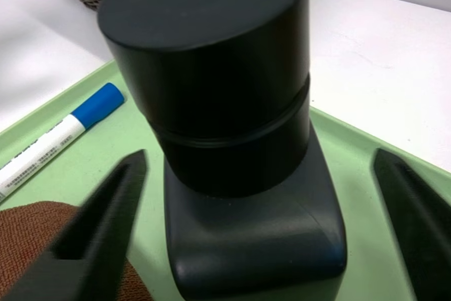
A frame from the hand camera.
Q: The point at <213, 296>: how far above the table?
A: 3.1 inches.
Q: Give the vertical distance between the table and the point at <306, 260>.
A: 3.3 inches.
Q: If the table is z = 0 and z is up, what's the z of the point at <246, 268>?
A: 3.3 inches.
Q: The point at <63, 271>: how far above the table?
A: 3.8 inches.
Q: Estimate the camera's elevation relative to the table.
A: 6.3 inches.
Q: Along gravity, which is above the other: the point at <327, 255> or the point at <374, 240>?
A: The point at <327, 255>.
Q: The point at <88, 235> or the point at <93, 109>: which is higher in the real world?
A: The point at <88, 235>.
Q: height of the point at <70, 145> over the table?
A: 0.0 inches.
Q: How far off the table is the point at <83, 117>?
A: 0.6 inches.
